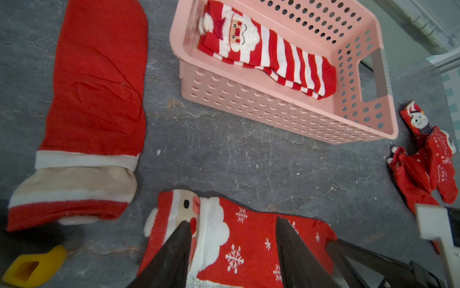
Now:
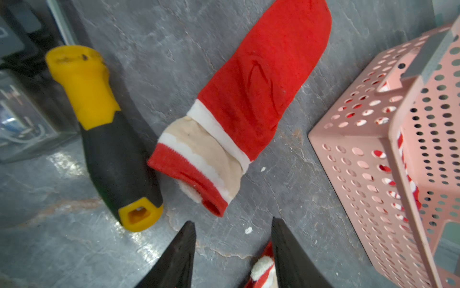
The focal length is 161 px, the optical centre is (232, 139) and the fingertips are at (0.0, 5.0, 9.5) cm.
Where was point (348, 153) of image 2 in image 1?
[199, 86]
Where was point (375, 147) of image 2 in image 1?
[194, 69]
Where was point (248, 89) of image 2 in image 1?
[86, 107]
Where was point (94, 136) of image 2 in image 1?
out of view
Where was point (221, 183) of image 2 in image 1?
[102, 194]
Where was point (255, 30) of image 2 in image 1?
[59, 60]
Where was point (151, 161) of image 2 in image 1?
[8, 227]
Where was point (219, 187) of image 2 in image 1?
[104, 197]
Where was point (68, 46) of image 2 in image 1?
out of view
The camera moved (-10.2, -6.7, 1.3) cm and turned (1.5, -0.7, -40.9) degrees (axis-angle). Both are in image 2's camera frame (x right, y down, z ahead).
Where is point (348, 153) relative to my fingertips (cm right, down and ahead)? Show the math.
Same point in image 1: (199, 86)
Lens distortion: small
Corrected for the turn = (199, 86) rotated by (-1.5, 0.7, 40.9) degrees = (242, 82)
Disparity in x = 242 − 348 = -106 px
Pixels from centre = 242 − 232 = 10 px
Depth = (focal length × move right − pixels from centre × move ahead) ÷ disparity = (161 × (-10.2) − 10 × 1.3) ÷ (-106) = (-1642.2 − 13) ÷ (-106) = -1655.2 ÷ (-106) = 15.6 cm
Right of the camera ≈ 11.2 cm
Down from the camera ≈ 1.2 cm
From the fingertips = (right, down, depth) − fingertips = (11.2, 1.2, 15.6) − (0.0, 5.0, 9.5) = (11.2, -3.8, 6.1) cm
Is that point where the fingertips would close? no
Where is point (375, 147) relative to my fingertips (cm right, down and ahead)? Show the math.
Same point in image 1: (194, 69)
Lens distortion: small
Corrected for the turn = (194, 69) rotated by (-1.5, 0.7, 40.9) degrees = (249, 67)
Disparity in x = 249 − 375 = -126 px
Pixels from centre = 249 − 232 = 17 px
Depth = (focal length × move right − pixels from centre × move ahead) ÷ disparity = (161 × (-10.2) − 17 × 1.3) ÷ (-126) = (-1642.2 − 22.1) ÷ (-126) = -1664.3 ÷ (-126) = 13.2 cm
Right of the camera = (x − centre x) × depth ÷ focal length = (375 − 232) × 13.2 ÷ 161 = 11.7 cm
Down from the camera = (y − centre y) × depth ÷ focal length = (147 − 139) × 13.2 ÷ 161 = 0.7 cm
From the fingertips = (right, down, depth) − fingertips = (11.7, 0.7, 13.2) − (0.0, 5.0, 9.5) = (11.7, -4.3, 3.7) cm
Is that point where the fingertips would close? no
